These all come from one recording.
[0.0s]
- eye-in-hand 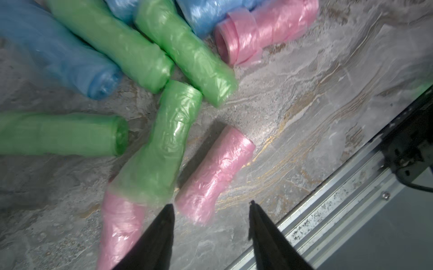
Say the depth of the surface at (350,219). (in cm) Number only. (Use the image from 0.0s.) 21.8
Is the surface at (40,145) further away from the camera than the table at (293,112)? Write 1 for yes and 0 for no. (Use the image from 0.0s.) 0
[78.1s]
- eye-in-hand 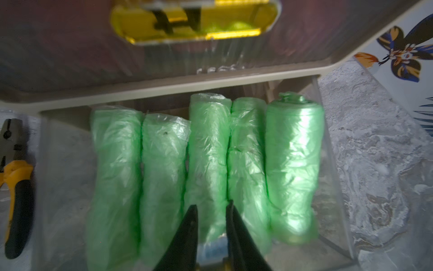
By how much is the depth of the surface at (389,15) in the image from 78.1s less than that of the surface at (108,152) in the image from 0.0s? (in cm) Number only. 7.1
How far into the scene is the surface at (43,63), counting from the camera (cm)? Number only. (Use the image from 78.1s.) 6.3
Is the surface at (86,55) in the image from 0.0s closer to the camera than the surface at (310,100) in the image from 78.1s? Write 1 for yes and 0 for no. 0
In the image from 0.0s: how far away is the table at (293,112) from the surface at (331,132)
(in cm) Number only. 6.4
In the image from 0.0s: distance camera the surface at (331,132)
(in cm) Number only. 20.4
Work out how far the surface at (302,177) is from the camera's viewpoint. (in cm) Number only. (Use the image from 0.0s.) 20.4
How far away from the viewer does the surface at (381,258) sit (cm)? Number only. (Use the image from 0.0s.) 22.7
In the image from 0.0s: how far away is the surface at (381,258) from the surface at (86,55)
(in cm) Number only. 44.5
